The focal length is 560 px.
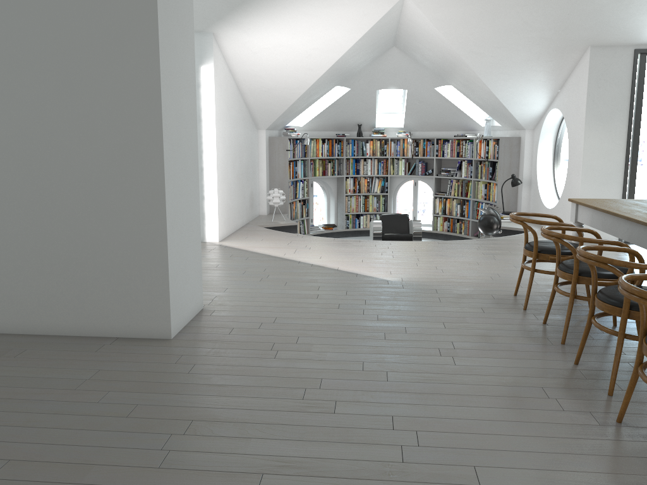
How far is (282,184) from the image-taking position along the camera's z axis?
32.8ft

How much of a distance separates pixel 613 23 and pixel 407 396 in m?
5.54

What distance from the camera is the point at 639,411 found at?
9.05 ft

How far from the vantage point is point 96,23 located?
3468 millimetres

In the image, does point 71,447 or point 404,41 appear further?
point 404,41

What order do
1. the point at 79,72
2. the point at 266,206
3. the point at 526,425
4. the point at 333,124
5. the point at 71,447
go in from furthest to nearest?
the point at 333,124 → the point at 266,206 → the point at 79,72 → the point at 526,425 → the point at 71,447

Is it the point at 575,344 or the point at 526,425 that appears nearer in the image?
the point at 526,425

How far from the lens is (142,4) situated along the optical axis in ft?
11.2

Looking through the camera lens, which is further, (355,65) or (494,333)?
(355,65)

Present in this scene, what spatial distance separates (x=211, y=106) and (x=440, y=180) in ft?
19.2

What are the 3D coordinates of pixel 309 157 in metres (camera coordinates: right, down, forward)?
(-0.26, -1.31, 10.78)

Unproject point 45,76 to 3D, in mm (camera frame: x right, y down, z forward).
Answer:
(-1763, -948, 3548)

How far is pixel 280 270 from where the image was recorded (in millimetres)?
5695

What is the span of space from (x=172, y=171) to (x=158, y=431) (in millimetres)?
1756

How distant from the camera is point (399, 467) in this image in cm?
229

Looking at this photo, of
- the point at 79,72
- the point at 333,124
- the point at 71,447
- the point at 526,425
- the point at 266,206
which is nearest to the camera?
the point at 71,447

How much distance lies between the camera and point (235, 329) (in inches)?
155

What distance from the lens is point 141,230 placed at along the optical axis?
3647 mm

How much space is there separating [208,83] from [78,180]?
364 cm

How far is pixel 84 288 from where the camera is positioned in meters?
3.75

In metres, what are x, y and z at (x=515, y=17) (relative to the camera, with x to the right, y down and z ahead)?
(2.19, -2.36, 6.37)

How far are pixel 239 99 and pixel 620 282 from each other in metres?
6.73

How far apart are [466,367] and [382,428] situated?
905 millimetres
